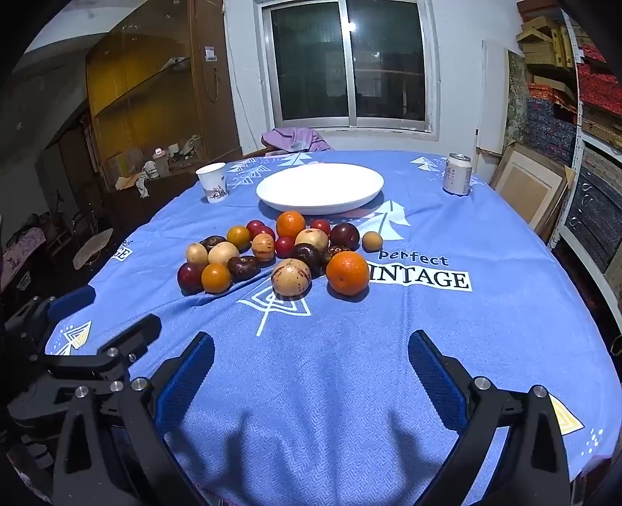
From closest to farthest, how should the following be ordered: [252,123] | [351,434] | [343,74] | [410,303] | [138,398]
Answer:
[138,398]
[351,434]
[410,303]
[343,74]
[252,123]

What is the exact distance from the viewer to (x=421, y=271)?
28.0 cm

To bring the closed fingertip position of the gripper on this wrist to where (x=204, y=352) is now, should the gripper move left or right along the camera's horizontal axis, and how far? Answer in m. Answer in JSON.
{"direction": "left", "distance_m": 0.052}

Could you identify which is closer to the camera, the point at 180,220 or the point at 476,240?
the point at 476,240

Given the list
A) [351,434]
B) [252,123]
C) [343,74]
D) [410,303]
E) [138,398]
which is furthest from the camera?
[252,123]

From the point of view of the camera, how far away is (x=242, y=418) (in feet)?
0.515

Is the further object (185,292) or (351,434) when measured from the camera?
(185,292)

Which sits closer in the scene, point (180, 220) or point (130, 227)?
point (180, 220)

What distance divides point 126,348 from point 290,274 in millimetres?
181

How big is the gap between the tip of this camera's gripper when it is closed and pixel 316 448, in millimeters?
92

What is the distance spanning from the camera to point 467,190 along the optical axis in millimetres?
454

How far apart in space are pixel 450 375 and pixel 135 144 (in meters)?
2.331

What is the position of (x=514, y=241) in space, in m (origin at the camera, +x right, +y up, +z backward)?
(0.349, 0.043, -0.304)

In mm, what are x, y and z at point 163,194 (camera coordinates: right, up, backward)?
(-923, 440, -1225)

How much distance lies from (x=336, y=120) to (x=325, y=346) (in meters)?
1.659

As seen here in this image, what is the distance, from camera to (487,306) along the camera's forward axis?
22.3 cm

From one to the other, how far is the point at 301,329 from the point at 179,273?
17.5 centimetres

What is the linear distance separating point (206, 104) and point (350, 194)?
121.4cm

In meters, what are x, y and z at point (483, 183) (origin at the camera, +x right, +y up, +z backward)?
(0.434, 0.208, -0.469)

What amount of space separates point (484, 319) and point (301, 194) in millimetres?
405

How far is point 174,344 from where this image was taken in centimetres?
21.9

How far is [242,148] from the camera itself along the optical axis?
155.4 centimetres

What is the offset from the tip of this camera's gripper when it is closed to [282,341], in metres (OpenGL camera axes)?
(-0.031, -0.036, -0.091)

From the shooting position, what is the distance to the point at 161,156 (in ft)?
3.738

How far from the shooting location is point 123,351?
93 mm

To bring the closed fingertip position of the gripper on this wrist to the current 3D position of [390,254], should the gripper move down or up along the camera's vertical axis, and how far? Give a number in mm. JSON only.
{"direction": "up", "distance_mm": 51}

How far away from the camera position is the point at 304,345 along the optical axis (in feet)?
0.699
